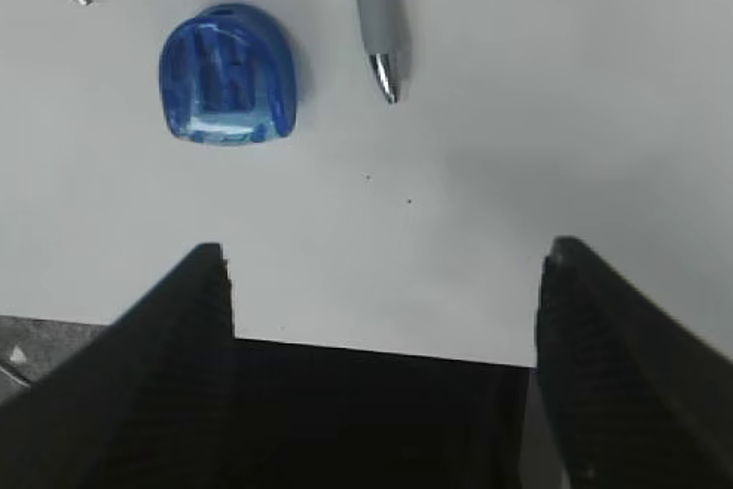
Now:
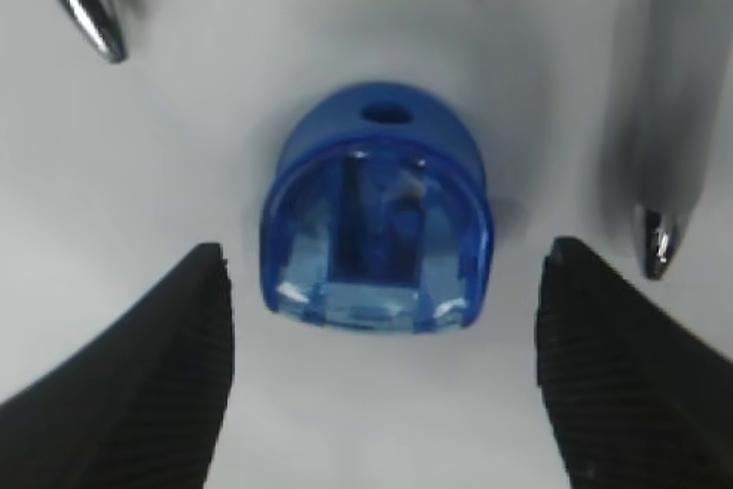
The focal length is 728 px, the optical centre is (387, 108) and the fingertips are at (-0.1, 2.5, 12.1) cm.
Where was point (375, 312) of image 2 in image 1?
[229, 131]
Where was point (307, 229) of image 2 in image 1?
[184, 85]
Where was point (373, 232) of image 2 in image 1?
[222, 84]
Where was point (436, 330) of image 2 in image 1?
[266, 140]
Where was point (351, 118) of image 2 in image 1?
[200, 15]
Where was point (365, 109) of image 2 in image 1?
[211, 12]
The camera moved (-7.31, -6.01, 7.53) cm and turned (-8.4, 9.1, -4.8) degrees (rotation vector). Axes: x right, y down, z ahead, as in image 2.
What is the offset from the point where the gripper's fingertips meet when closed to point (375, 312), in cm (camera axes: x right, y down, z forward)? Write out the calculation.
Same point in image 1: (229, 131)
Lens distortion: small
Without the rotation = (229, 131) rotated by (8.4, -9.1, 4.8) degrees = (104, 3)
Parallax in y = 3 − 312 = -309 px
Pixels from centre = 3 − 108 = -105 px
Depth = (focal length × move down − pixels from centre × move ahead) ÷ parallax = (728 × (-6.01) − (-105) × 7.53) ÷ (-309) = (-4375.28 − (-790.65)) ÷ (-309) = -3584.63 ÷ (-309) = 11.6 cm
Right of the camera = (x − centre x) × depth ÷ focal length = (375 − 387) × 11.6 ÷ 728 = -0.2 cm
Down from the camera = (y − centre y) × depth ÷ focal length = (312 − 108) × 11.6 ÷ 728 = 3.3 cm
From the fingertips = (right, down, depth) − fingertips = (-0.2, 3.3, 11.6) − (-0.1, 2.5, 12.1) = (-0.1, 0.8, -0.5) cm
Would the fingertips close on that exact spot? yes
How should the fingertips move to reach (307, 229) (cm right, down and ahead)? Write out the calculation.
Same point in image 1: (184, 85)
Lens distortion: small
Without the rotation = (184, 85) rotated by (8.4, -9.1, 4.8) degrees = (55, -51)
Parallax in y = -51 − 229 = -280 px
Pixels from centre = -51 − 108 = -159 px
Depth = (focal length × move down − pixels from centre × move ahead) ÷ parallax = (728 × (-6.01) − (-159) × 7.53) ÷ (-280) = (-4375.28 − (-1197.27)) ÷ (-280) = -3178.01 ÷ (-280) = 11.4 cm
Right of the camera = (x − centre x) × depth ÷ focal length = (307 − 387) × 11.4 ÷ 728 = -1.3 cm
Down from the camera = (y − centre y) × depth ÷ focal length = (229 − 108) × 11.4 ÷ 728 = 1.9 cm
From the fingertips = (right, down, depth) − fingertips = (-1.3, 1.9, 11.4) − (-0.1, 2.5, 12.1) = (-1.2, -0.6, -0.7) cm
Would the fingertips close on that exact spot? yes
